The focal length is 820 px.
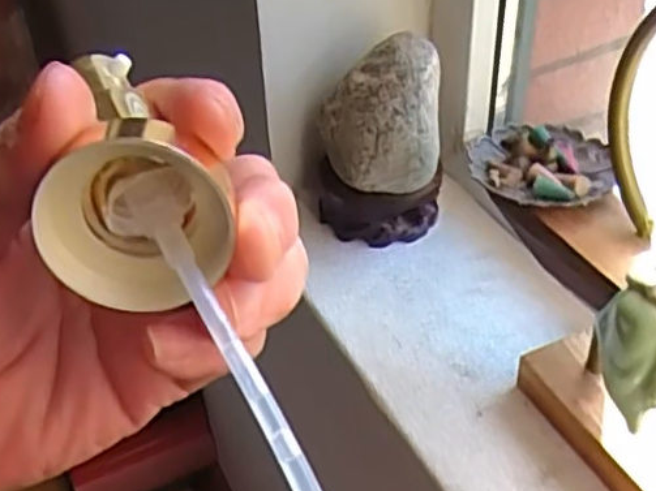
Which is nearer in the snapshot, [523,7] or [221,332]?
[221,332]

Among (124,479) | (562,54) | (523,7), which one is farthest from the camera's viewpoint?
(124,479)

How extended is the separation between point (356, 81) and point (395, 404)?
215mm

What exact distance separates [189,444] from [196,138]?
4.208ft

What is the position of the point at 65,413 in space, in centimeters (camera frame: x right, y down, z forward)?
(-6.5, 4.2, 20.1)

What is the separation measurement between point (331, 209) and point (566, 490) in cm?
25.0

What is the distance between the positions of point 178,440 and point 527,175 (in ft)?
3.354

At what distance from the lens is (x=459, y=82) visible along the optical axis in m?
0.627

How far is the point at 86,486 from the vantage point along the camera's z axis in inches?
52.30

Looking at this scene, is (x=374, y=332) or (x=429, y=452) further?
(x=374, y=332)

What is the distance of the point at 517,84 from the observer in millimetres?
628

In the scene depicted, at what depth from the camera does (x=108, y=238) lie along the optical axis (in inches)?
6.53

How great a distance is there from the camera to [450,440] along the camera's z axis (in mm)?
471

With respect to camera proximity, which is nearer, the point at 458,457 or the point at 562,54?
the point at 458,457

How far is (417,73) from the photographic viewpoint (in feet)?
1.752

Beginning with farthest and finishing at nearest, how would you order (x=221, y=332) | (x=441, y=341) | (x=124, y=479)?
1. (x=124, y=479)
2. (x=441, y=341)
3. (x=221, y=332)

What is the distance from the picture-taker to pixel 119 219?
0.165 metres

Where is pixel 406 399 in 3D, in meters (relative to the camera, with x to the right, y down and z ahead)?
(0.046, 0.092, 0.496)

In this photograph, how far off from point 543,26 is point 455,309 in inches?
9.66

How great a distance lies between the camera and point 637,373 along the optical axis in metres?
0.387

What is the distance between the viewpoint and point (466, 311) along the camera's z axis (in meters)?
0.550

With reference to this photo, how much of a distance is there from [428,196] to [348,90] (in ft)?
0.344

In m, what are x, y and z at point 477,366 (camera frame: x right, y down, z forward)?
(0.093, 0.075, 0.516)
